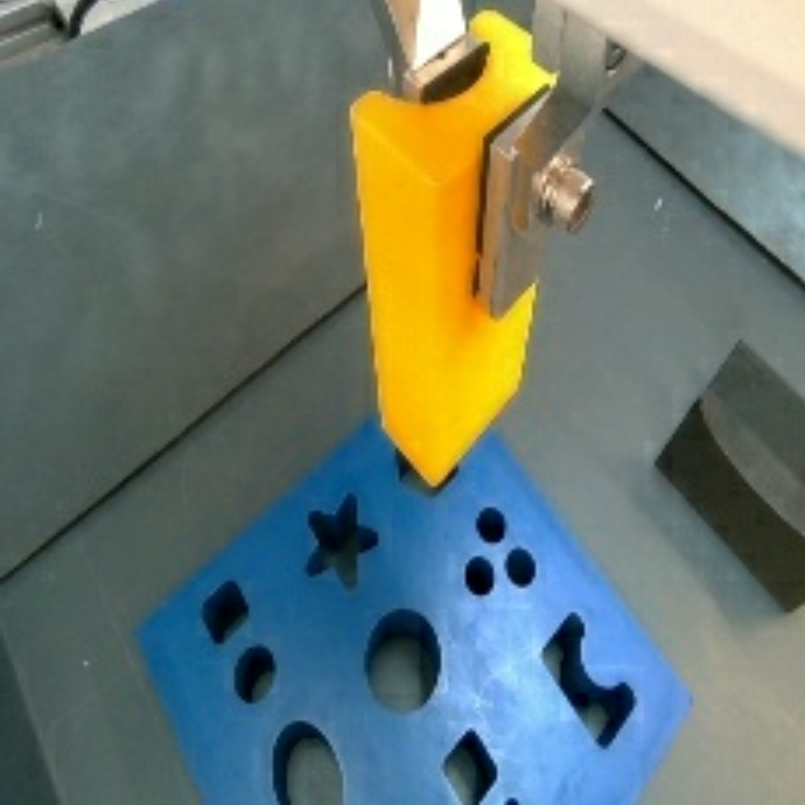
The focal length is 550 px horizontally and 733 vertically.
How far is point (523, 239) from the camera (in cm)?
12.9
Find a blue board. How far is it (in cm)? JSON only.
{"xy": [540, 680], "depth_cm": 31.2}
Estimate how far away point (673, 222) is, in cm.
55.5
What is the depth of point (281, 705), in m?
0.297
